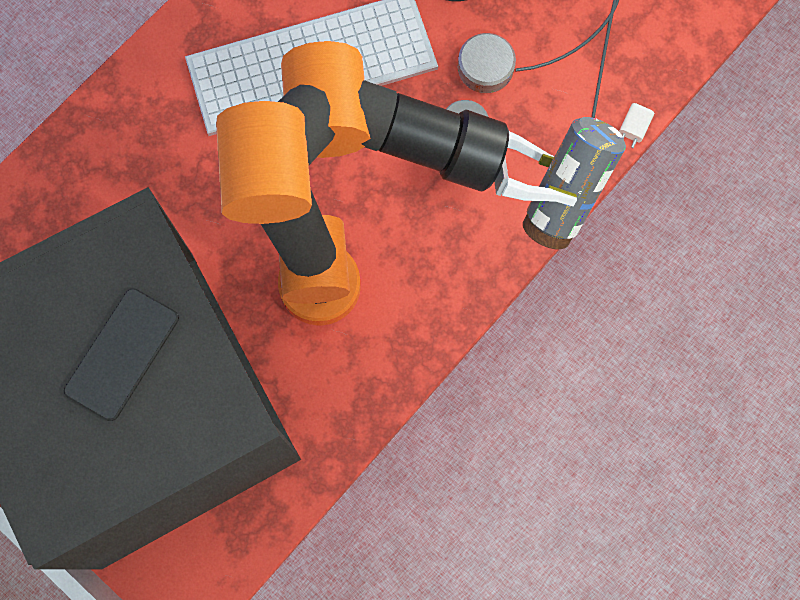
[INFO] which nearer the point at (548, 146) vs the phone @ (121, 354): The phone @ (121, 354)
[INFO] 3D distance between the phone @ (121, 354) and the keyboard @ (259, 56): 0.6 m
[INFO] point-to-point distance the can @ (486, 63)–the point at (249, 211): 0.7 m
